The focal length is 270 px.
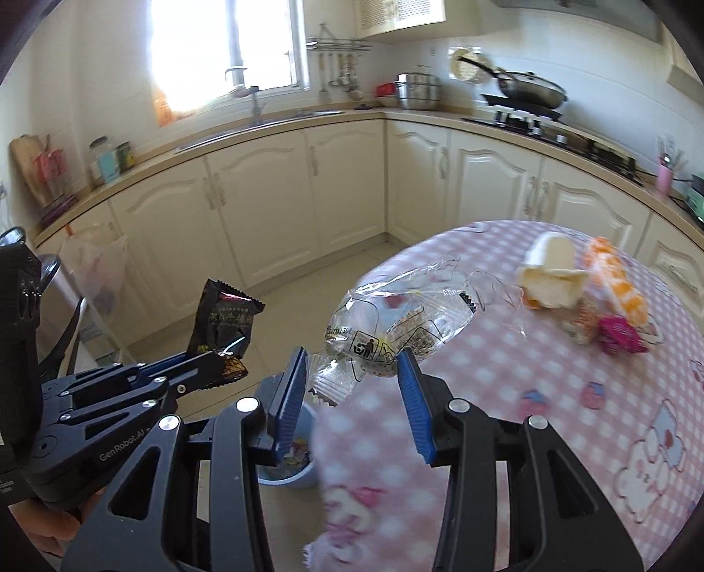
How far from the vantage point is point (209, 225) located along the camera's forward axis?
988 millimetres

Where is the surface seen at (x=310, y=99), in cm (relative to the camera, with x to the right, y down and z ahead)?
(-25.6, -118.1, 141.1)

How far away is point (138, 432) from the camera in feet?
0.222

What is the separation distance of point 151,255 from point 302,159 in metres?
0.763

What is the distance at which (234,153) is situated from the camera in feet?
2.928

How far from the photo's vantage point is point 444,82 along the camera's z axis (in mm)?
1256

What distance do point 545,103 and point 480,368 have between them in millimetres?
1151

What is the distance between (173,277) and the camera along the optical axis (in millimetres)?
1001

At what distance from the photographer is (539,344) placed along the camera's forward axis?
0.189 meters

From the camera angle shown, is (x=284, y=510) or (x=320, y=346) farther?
(x=320, y=346)

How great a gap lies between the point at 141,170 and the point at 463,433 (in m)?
1.146

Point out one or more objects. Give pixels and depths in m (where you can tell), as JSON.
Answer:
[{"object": "table", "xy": [506, 396], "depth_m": 0.159}, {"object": "clear wrapper", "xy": [396, 326]}]

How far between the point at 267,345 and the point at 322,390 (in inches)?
40.97

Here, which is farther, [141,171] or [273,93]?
[273,93]

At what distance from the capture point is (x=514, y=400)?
156mm

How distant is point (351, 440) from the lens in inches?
5.91

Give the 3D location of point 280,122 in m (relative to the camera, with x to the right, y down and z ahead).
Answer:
(-0.301, -0.701, 0.983)

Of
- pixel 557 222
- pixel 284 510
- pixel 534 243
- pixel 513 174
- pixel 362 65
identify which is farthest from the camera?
pixel 362 65
